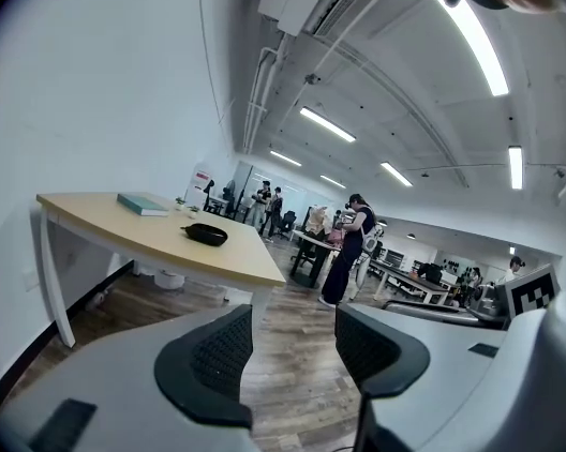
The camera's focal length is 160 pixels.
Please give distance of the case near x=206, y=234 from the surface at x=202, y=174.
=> 2.38 m
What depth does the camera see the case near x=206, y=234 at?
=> 0.60 m
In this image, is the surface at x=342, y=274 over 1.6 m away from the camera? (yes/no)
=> yes
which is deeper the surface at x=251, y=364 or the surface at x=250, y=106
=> the surface at x=250, y=106
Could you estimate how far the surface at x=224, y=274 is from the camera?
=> 0.48 m
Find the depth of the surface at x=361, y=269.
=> 1.96 m
